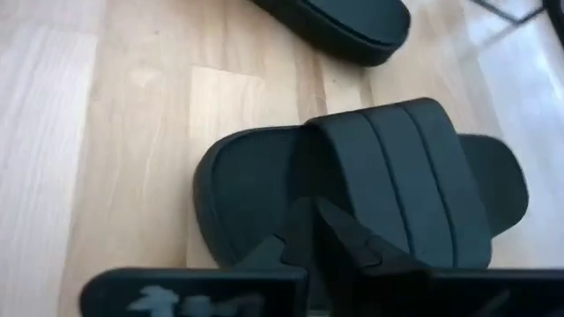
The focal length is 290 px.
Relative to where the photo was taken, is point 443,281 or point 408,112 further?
point 408,112

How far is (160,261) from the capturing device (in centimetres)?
12.0

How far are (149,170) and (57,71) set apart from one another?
6.0 centimetres

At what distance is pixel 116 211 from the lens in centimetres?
11.9

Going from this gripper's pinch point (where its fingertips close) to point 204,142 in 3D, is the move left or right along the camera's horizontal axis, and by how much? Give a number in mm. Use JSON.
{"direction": "left", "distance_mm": 51}

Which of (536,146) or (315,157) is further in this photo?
(536,146)

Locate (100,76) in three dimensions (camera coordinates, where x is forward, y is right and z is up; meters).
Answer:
(0.134, -0.087, 0.040)

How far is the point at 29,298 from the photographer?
0.322ft

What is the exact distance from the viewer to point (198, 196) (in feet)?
0.414

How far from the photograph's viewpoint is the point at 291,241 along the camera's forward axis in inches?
2.66

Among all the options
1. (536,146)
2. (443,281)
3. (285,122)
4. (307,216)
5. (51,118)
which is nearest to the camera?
(443,281)

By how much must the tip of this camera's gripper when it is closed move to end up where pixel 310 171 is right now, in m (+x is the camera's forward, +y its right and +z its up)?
(0.032, 0.003, 0.013)

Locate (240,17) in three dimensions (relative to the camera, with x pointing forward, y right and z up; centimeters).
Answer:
(18.9, -2.8, 9.5)

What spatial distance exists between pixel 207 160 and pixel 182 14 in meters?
0.099

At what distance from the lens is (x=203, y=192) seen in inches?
4.92

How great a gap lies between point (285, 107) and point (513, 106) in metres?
0.334

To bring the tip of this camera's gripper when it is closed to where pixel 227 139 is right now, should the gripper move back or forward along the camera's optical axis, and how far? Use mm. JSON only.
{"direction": "forward", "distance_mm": 28}

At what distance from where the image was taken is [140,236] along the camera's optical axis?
120 millimetres

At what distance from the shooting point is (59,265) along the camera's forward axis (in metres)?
0.105

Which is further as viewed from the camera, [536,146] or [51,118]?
[536,146]

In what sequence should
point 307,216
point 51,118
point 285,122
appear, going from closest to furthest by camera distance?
point 307,216 < point 51,118 < point 285,122

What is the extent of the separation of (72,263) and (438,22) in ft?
1.316

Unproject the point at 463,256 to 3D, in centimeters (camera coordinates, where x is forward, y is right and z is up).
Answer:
(13.3, 8.6, -4.6)

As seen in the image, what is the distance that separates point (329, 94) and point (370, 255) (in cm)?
15.9

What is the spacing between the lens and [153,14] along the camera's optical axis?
0.160m

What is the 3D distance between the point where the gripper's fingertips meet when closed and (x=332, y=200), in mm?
26
